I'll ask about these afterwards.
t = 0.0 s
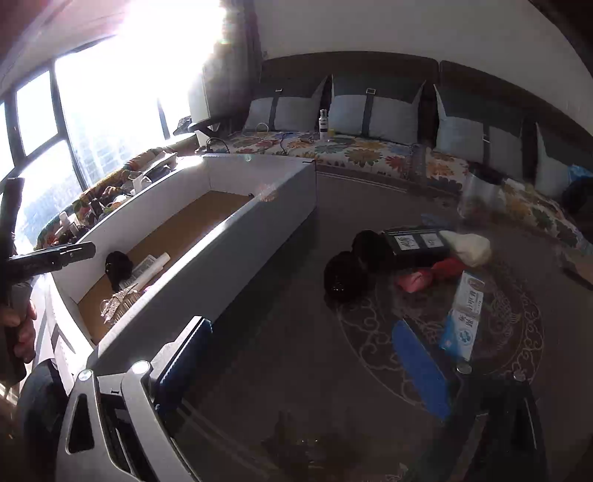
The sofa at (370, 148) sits 38.5 inches from the camera.
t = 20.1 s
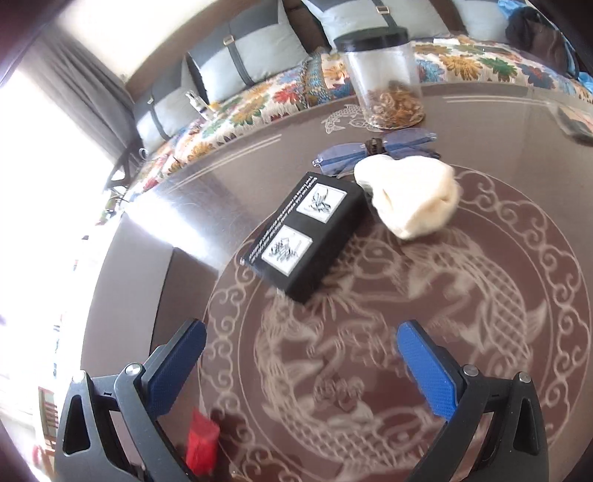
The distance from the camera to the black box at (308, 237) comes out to 6.5 inches.
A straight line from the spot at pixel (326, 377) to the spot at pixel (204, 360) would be 5.0 inches long.
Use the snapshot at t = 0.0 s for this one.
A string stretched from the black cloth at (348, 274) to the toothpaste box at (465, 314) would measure 6.3 inches.
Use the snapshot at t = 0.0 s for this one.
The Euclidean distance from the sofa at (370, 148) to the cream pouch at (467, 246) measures 33.7 inches.
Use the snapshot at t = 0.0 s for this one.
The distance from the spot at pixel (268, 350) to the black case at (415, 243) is 9.8 inches.
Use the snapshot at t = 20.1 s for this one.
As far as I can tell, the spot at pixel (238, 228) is 10.2 inches from the camera.
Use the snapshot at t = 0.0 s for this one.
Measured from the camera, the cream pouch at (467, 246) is 11.2 inches away.
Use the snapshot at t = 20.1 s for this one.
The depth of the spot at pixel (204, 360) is 7.8 inches.
